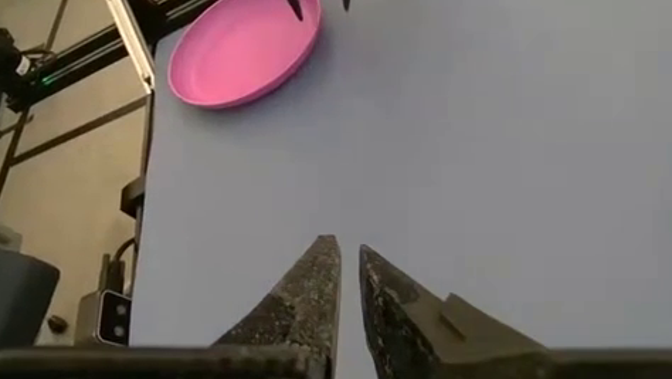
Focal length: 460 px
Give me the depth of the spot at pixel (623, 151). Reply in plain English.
From the viewpoint of this photo, the spot at pixel (623, 151) is 32.1 cm away.
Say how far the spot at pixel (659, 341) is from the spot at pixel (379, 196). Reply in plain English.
The spot at pixel (659, 341) and the spot at pixel (379, 196) sit about 19.0 cm from each other.
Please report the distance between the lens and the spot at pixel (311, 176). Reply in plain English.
The spot at pixel (311, 176) sits 39.9 cm from the camera.
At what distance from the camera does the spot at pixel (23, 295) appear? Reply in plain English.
Along the camera's viewing axis, the spot at pixel (23, 295) is 92.3 cm out.
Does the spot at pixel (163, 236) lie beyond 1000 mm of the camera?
no
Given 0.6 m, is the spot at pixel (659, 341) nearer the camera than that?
yes
